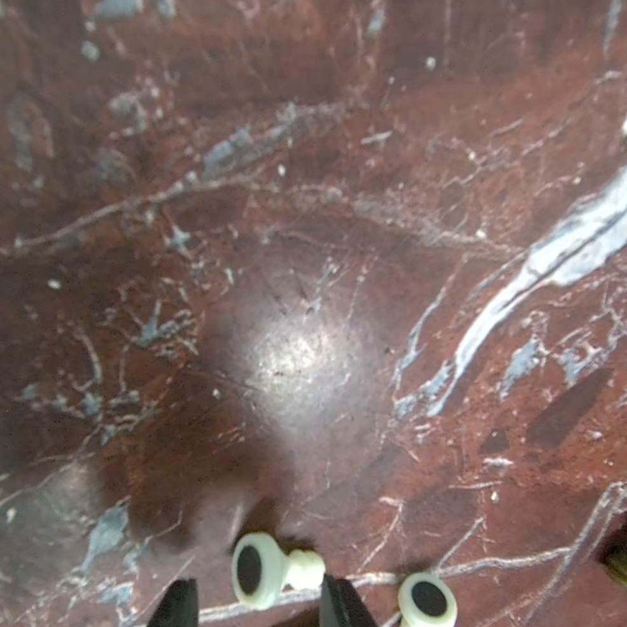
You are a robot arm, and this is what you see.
measured fingertip distance to the white elbow fitting at x=266, y=570 ... 0.006 m
